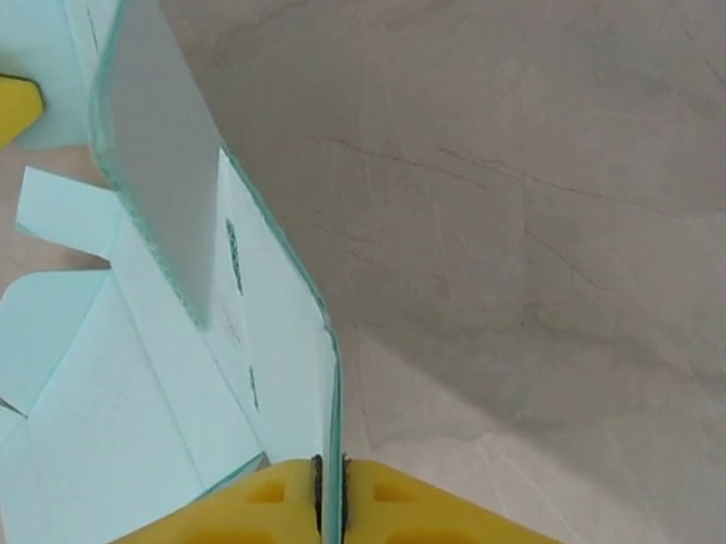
Where along the depth axis is the paper box at pixel (137,419), counting from the camera in inches? Round it.
Answer:
Roughly 11 inches
Say whether the surface at (564,384) is located less than 3.3 inches from the camera that shot this. (yes/no)
Answer:
No
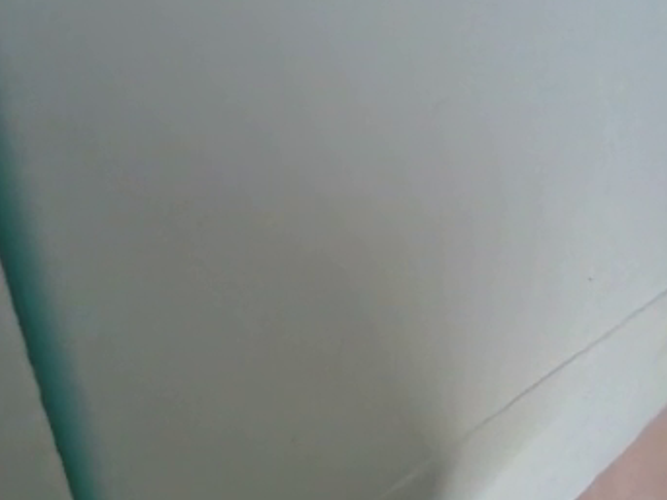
Where along the depth axis is the surface at (189,242), counting from the camera in inches? Round it.
Answer:
Roughly 3 inches
Say whether the surface at (127,203) is located less than 2 inches from the camera that shot this. (yes/no)
Answer:
No
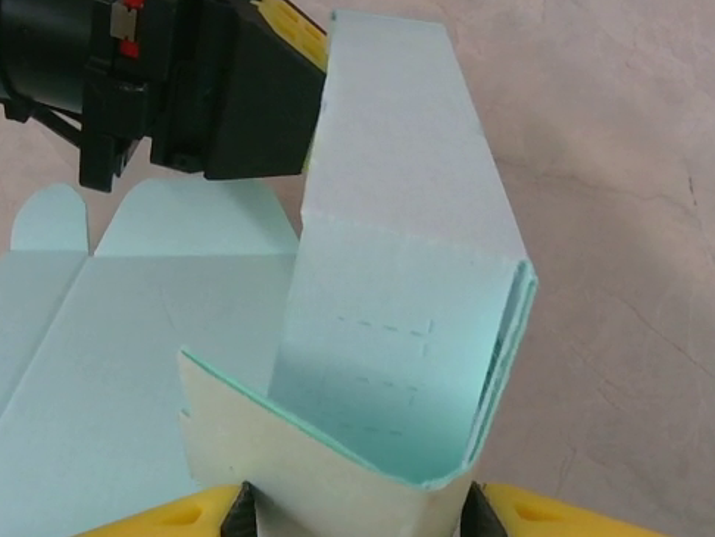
Where along the depth axis is the surface at (377,166), counting from the camera in inches? Round it.
Answer:
Roughly 4 inches
Say whether the paper box at pixel (386,237) is located less than 7.7 inches from the camera that shot this. (yes/no)
Answer:
Yes
